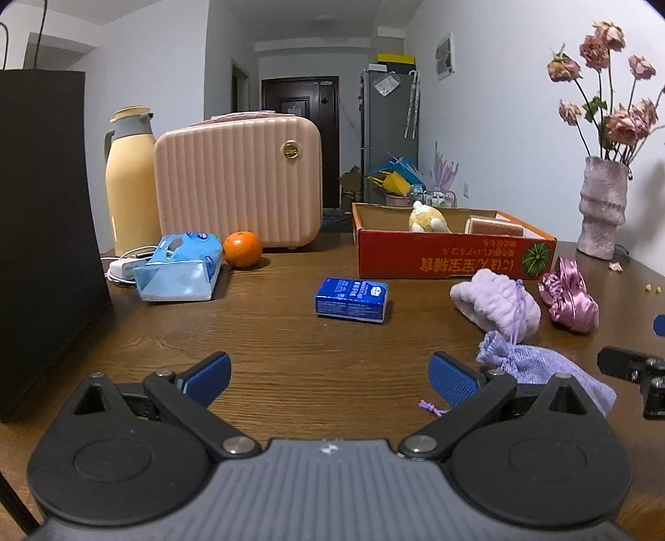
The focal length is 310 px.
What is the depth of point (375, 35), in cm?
301.6
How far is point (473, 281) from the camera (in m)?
0.327
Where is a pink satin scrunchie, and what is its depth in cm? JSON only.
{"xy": [570, 302], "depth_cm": 27.6}
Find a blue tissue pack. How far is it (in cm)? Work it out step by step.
Position in the image: (353, 300)
Edge pixels: (315, 295), (386, 304)
Span in the image = √((386 − 315)² + (304 − 295)²) = 72 px
Physical span ≈ 7.5 cm
Depth = focal length × physical span ÷ span in the image = 310 × 7.5 ÷ 72 = 32.3 cm
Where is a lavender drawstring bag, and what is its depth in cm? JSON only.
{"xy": [540, 366], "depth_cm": 18.4}
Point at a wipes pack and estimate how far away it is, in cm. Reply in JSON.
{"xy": [179, 266], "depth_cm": 35.0}
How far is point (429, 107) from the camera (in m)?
2.372
